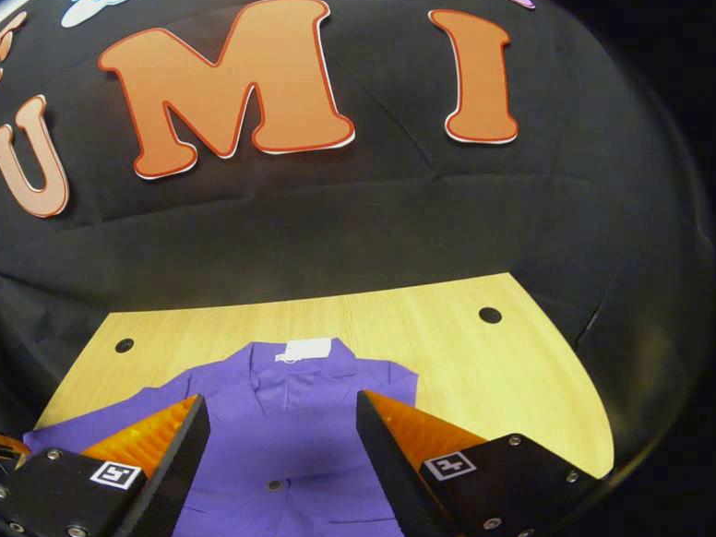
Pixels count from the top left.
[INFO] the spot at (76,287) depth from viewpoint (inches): 19.9
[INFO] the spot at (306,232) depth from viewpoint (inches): 21.3
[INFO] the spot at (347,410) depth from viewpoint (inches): 16.1
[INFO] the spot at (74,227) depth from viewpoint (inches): 15.9
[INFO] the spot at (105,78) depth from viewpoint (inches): 9.5
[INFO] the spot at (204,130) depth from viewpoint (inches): 14.0
